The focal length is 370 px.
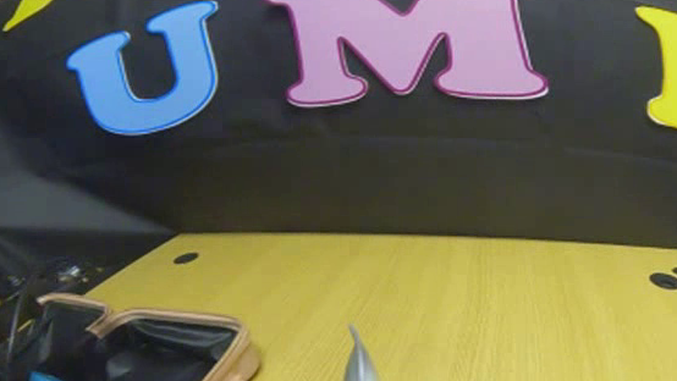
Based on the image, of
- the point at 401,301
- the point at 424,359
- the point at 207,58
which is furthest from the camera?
the point at 207,58

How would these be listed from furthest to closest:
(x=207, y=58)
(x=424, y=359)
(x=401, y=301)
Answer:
(x=207, y=58)
(x=401, y=301)
(x=424, y=359)

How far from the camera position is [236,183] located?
69.2 cm

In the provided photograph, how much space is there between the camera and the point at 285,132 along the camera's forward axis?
616mm

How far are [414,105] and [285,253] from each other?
1.190 ft

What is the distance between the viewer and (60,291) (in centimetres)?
62.9

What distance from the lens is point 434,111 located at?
0.54 meters

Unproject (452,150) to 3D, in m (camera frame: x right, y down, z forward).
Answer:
(0.173, -0.080, 0.562)

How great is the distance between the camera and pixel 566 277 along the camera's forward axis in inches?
18.03

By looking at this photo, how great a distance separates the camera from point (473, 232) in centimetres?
61.9

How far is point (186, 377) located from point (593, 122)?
0.69 metres

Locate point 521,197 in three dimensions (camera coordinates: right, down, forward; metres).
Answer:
(0.296, -0.007, 0.562)

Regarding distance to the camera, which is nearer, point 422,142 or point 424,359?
point 424,359

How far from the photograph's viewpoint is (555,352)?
1.018ft

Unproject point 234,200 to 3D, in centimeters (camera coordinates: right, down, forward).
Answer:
(-20.3, 1.3, 71.3)

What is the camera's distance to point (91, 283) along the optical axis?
0.67 meters

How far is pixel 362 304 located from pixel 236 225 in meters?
0.39

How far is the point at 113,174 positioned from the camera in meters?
0.68

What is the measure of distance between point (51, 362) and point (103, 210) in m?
0.46

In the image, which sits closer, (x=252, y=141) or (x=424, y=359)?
(x=424, y=359)

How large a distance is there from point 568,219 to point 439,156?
0.26m

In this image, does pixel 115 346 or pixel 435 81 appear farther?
pixel 435 81

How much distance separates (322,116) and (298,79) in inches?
3.27
